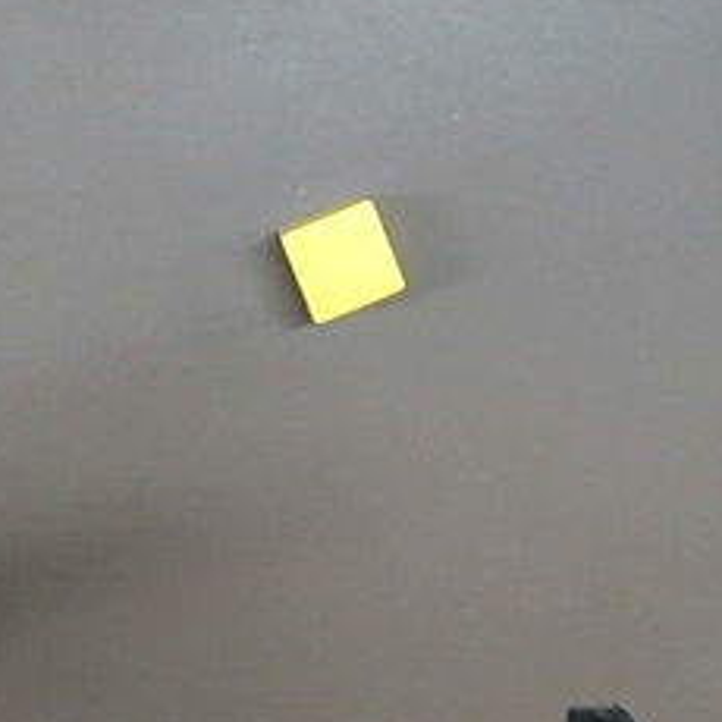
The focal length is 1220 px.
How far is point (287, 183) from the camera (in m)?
0.665
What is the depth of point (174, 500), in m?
0.683
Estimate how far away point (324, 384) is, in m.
0.678
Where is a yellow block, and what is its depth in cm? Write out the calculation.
Location: (340, 255)
Opposite edges: (325, 215), (361, 306)
Apparent size = √((361 − 325)² + (306 − 215)²) = 98 px
Actual size ≈ 5.3 cm
Depth = focal length × actual size / apparent size = 1220 × 5.3 / 98 = 66.0 cm
